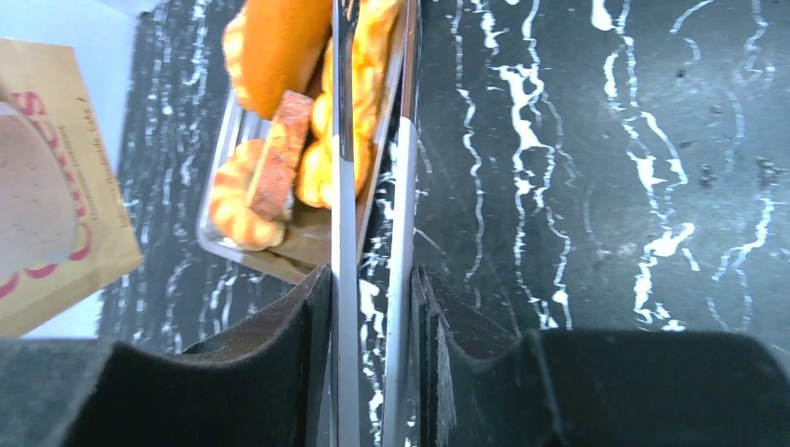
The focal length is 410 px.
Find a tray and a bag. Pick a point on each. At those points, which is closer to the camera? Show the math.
Tray: at (245, 128), depth ≈ 45.1 cm
Bag: at (70, 249), depth ≈ 30.8 cm
Depths: 30.8 < 45.1
Closer: bag
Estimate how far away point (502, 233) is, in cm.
24.9
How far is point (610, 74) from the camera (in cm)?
22.5
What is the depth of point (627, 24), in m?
0.224
